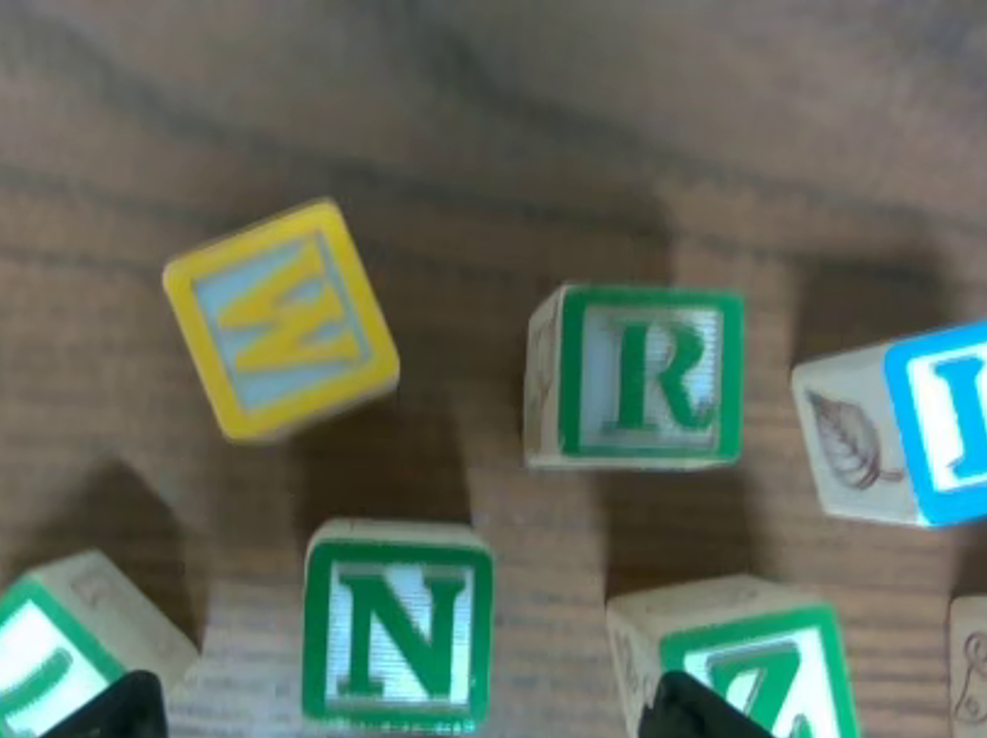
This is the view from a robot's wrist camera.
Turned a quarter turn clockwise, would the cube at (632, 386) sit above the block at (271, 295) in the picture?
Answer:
no
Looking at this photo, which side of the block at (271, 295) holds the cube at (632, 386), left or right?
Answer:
right
